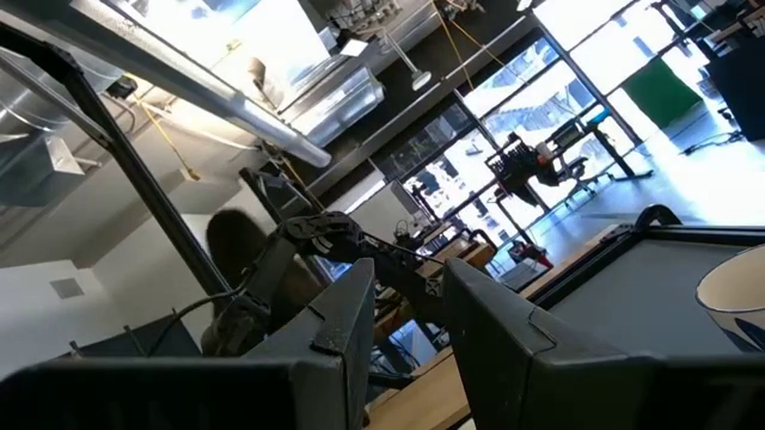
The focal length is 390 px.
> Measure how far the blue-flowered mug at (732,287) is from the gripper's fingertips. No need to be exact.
The blue-flowered mug at (732,287) is 0.29 m away.
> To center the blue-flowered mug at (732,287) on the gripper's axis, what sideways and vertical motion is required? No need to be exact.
It's 0.23 m right and 0.08 m down.
